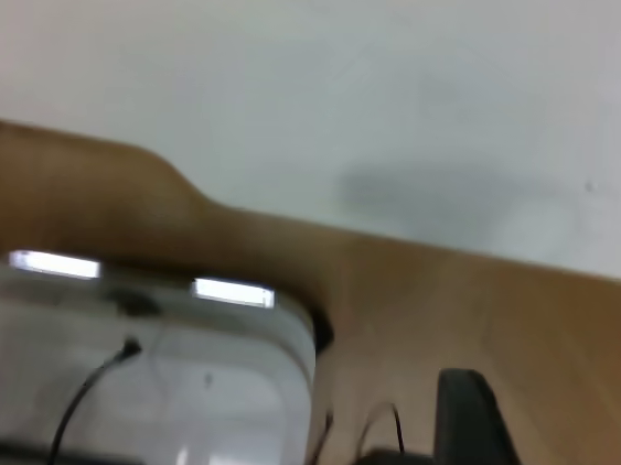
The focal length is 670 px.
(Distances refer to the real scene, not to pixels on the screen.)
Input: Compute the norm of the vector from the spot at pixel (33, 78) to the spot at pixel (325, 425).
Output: 10.7 in
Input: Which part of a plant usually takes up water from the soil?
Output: The roots
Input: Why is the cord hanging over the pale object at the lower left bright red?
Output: It's black, not red.
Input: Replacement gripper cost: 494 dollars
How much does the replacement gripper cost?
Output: The replacement gripper costs 494 dollars.
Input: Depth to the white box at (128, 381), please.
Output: 15.8 in
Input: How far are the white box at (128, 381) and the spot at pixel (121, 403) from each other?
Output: 0.5 in
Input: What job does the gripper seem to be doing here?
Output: It's too blurry to tell what the task is, as no object is clearly being held or worked on.
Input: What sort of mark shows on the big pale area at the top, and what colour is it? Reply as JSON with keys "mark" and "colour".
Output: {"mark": "blurry smudge", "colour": "grey"}
